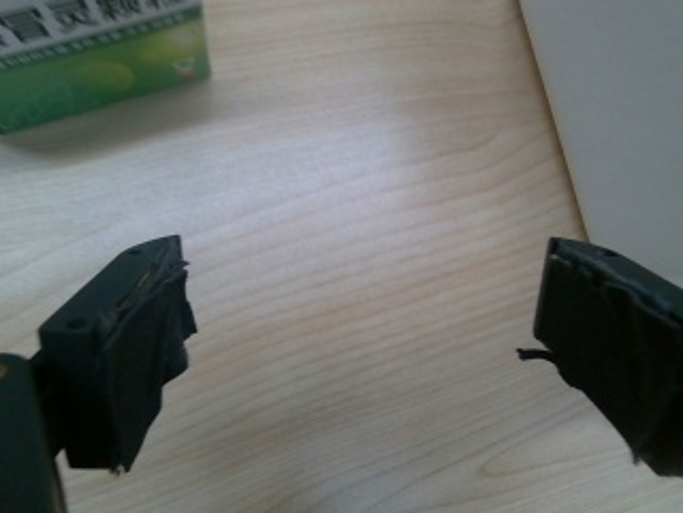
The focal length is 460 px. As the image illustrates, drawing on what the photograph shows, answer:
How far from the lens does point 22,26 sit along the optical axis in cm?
11.5

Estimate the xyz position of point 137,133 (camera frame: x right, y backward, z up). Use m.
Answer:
(-0.078, -0.173, 0.047)

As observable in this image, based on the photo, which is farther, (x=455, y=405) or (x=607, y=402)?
(x=455, y=405)

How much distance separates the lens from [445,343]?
188 mm

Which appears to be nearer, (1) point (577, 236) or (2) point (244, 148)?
(2) point (244, 148)

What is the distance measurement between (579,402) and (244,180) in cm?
16.5

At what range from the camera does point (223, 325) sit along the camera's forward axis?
17.2cm

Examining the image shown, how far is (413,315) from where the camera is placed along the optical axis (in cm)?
18.6

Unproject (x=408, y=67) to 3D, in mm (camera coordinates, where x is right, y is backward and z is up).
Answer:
(28, -198, 80)

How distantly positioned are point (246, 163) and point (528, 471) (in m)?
0.166

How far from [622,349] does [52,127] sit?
18.9 cm

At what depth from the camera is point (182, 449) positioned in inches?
6.47

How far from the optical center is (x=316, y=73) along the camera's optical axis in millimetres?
189

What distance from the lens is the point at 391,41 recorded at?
19.7 centimetres

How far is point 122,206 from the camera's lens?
169 millimetres

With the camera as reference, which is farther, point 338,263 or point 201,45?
point 338,263

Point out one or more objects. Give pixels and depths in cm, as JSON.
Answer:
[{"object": "green box", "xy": [65, 56], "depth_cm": 13.3}]
